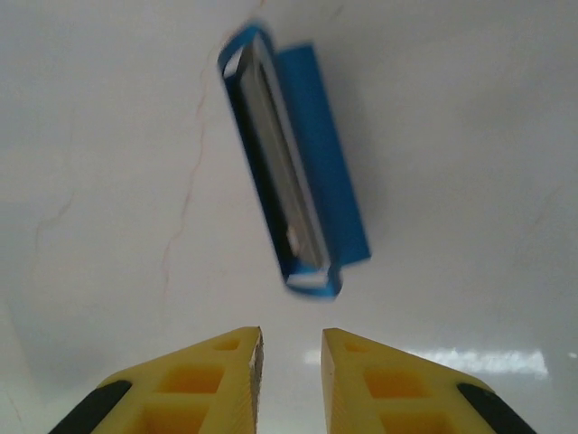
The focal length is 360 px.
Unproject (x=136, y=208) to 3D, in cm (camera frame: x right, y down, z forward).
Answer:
(-10.5, -0.6, 24.6)

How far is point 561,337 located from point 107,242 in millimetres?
281

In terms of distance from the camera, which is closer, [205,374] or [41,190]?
[205,374]

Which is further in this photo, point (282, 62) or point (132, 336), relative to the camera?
point (132, 336)

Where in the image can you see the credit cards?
(312,163)

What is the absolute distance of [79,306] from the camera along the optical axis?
0.313m

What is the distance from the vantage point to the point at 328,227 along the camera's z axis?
168 millimetres

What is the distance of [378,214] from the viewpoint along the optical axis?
0.167m

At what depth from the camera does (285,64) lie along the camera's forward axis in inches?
6.00

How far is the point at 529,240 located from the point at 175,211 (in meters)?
0.191

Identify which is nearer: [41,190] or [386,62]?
[386,62]

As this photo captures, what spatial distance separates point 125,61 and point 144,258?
131 mm

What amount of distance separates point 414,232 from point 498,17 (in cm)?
8.8

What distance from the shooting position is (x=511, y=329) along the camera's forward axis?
0.494 ft

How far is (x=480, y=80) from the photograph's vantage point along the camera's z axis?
13.5cm

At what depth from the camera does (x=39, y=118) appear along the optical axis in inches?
10.86

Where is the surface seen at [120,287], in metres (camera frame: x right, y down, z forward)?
(-0.131, 0.055, 0.277)

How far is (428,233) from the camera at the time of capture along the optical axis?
158 millimetres
